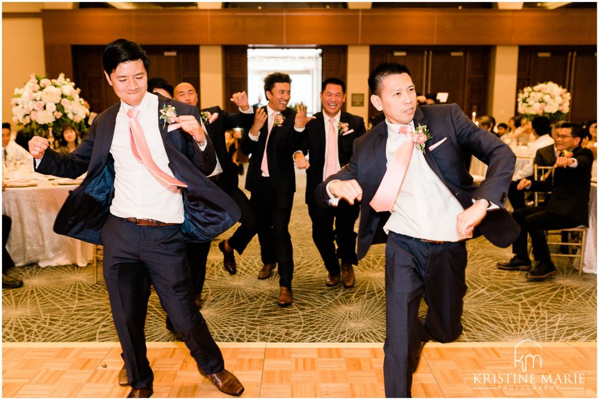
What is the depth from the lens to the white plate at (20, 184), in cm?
493.0
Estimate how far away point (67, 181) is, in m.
4.984
